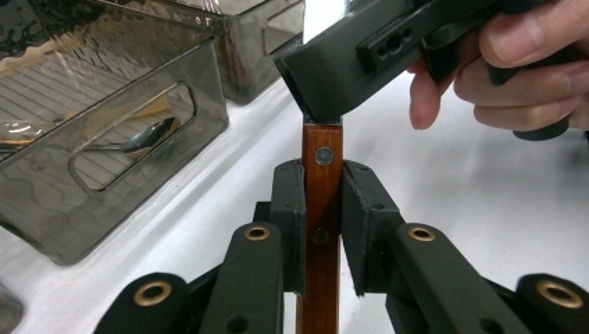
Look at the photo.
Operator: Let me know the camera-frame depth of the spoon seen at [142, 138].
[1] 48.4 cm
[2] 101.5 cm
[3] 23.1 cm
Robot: [3] 23.1 cm
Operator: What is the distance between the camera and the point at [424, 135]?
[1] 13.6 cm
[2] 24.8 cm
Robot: [2] 24.8 cm
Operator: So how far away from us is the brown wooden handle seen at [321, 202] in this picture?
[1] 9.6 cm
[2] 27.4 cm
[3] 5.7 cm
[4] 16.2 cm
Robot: [1] 9.6 cm
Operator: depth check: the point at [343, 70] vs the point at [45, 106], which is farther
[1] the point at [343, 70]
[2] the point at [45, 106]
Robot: [2] the point at [45, 106]
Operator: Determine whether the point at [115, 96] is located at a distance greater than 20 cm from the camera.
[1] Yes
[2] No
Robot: [2] No
